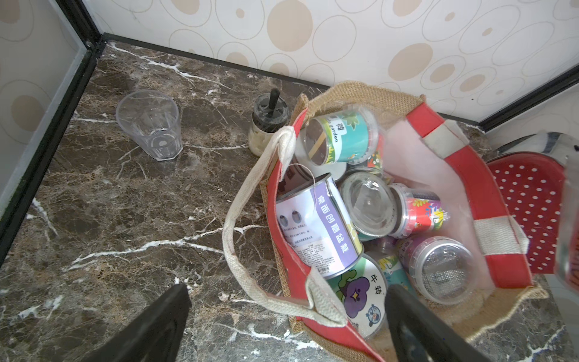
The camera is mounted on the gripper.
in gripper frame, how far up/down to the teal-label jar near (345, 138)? up 2.6 centimetres
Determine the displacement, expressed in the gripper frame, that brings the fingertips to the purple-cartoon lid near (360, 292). right 7.8 centimetres, down 10.7 centimetres and forward 7.9 centimetres
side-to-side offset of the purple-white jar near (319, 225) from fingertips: right 3.0 centimetres
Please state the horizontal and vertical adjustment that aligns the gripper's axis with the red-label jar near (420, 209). right 16.7 centimetres and down 5.7 centimetres
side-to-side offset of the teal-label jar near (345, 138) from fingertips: right 6.4 centimetres
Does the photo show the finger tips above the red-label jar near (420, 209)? no
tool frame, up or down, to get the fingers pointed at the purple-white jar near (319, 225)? down
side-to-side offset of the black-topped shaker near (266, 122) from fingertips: left 3.4 centimetres
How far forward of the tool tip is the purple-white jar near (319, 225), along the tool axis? ~8.8 centimetres
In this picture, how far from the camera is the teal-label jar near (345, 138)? ~22.4 centimetres
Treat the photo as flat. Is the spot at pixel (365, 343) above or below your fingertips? below
